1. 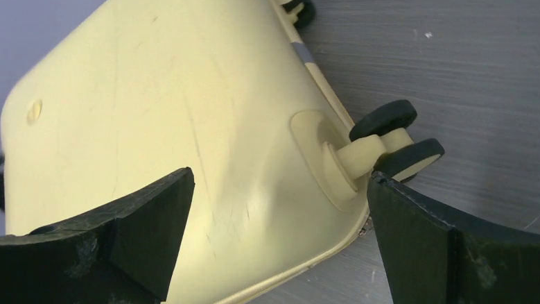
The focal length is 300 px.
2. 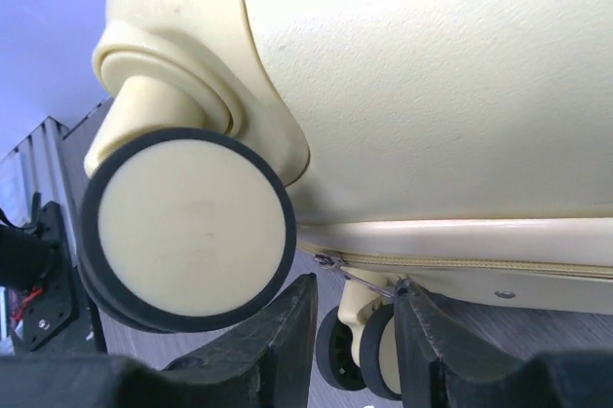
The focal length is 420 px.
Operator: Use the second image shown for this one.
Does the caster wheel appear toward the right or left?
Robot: left
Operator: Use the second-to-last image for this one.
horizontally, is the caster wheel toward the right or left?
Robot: right
